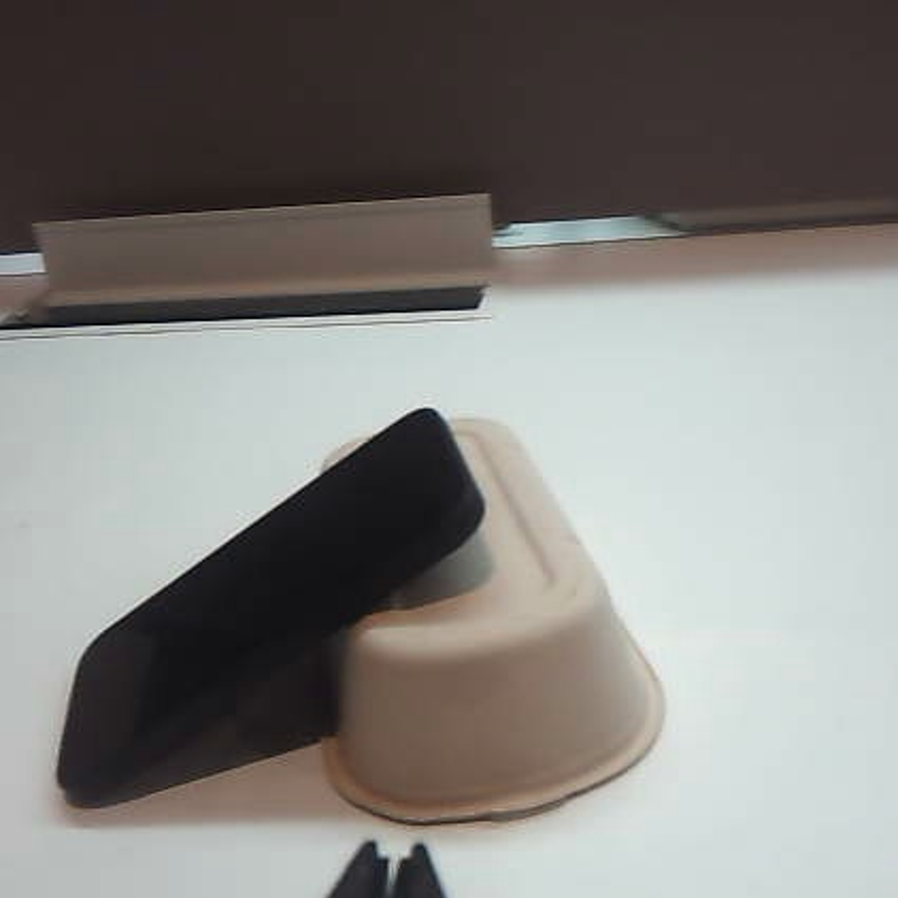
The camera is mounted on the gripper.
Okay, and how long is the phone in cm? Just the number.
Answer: 16.1
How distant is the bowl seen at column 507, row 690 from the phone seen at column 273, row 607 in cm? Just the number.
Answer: 8.2
